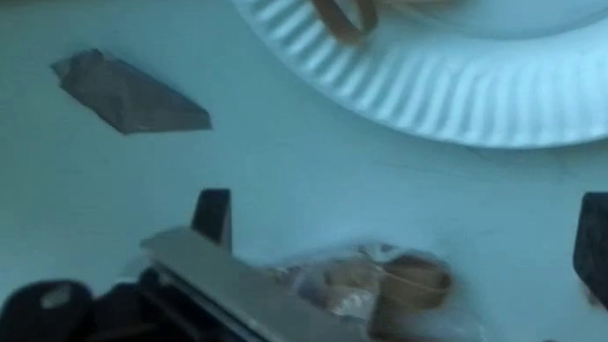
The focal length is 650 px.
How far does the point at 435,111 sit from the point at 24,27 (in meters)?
0.182

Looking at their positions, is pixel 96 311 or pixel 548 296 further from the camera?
pixel 548 296

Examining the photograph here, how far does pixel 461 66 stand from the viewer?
0.842ft

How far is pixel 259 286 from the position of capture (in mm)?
104

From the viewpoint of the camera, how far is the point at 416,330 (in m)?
0.365

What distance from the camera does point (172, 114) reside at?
11.72 inches

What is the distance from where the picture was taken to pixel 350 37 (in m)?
0.246

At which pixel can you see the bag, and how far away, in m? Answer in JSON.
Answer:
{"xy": [369, 286], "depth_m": 0.313}

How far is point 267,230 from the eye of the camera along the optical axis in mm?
336

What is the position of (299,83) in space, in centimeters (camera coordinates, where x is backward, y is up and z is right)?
(-27.9, 3.8, -0.2)

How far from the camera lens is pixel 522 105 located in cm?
25.5

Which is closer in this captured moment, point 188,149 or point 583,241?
point 583,241

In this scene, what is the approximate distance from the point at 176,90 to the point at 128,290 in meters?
0.185

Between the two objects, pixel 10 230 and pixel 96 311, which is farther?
pixel 10 230

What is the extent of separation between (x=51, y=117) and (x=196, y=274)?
0.748 ft

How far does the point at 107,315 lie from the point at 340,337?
0.137ft

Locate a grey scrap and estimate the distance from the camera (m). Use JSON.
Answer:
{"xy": [131, 93], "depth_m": 0.293}

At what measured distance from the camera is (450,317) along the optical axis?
0.356 meters

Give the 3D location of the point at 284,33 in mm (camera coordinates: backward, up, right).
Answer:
(-246, 53, -8)
